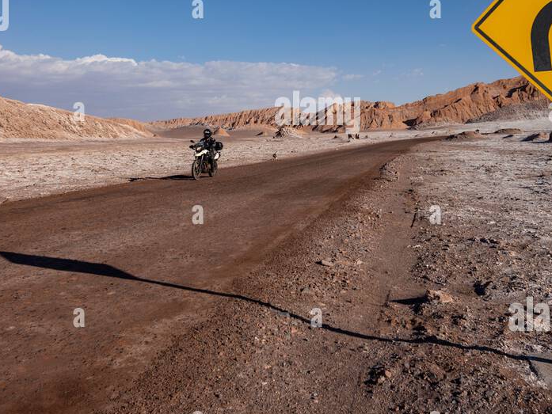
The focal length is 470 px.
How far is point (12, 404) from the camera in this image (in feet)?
12.4

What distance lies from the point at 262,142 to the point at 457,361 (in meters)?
61.2

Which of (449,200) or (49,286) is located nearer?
(49,286)

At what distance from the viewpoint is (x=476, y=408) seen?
10.8 ft

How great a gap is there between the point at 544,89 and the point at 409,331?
8.48ft

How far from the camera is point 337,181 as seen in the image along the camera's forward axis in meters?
16.9

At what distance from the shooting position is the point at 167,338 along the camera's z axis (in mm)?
4831

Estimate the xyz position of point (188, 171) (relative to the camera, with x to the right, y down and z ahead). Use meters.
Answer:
(-4.14, -1.82, 23.18)

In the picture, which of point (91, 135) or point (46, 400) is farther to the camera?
point (91, 135)

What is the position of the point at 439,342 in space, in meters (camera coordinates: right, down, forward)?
(1.51, 1.22, 4.35)

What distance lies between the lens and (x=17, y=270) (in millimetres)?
7112

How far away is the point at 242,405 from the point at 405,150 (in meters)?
34.3

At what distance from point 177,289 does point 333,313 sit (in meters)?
2.11

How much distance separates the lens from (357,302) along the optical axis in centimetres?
556

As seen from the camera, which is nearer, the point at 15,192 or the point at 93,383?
the point at 93,383

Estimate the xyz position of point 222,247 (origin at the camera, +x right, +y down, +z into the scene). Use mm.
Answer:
(-885, 651, 8283)

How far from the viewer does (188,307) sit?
18.4 ft

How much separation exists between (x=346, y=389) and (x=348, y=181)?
13.4 meters

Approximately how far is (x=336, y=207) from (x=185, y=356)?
25.1 feet

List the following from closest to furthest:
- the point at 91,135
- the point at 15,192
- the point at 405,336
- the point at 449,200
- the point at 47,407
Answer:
the point at 47,407 < the point at 405,336 < the point at 449,200 < the point at 15,192 < the point at 91,135

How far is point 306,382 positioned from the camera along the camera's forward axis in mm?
3842

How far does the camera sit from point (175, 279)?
663 cm

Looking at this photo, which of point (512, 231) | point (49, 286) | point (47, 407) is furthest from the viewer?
point (512, 231)
